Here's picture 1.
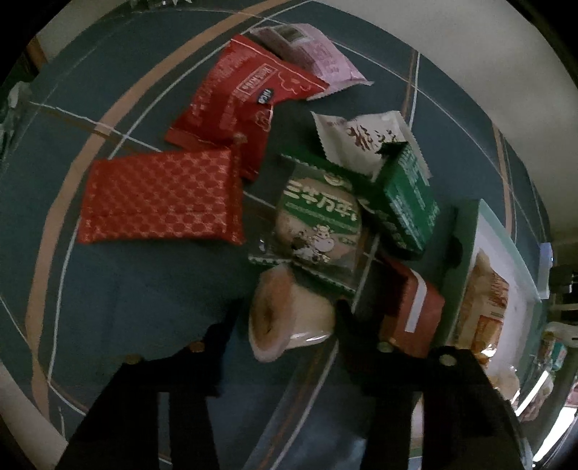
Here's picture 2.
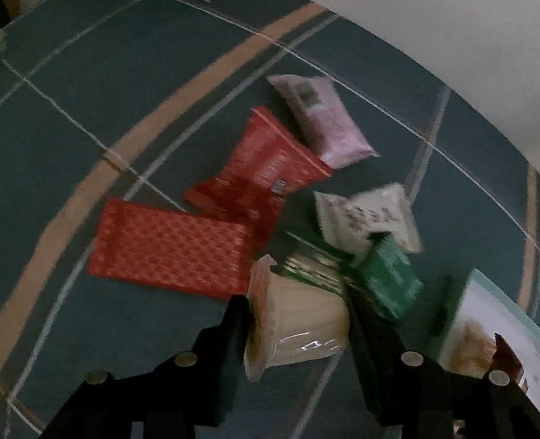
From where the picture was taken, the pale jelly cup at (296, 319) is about 3.7 inches away.
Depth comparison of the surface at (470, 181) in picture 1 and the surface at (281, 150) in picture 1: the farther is the surface at (470, 181) in picture 1.
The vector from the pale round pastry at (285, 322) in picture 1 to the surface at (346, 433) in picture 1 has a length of 4.8 inches.
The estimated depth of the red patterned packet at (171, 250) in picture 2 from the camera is 7.8 inches.
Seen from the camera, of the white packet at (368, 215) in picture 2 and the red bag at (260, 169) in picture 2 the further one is the white packet.
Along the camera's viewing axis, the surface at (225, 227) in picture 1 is 4.5 inches out.
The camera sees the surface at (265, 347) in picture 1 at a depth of 3.7 inches.
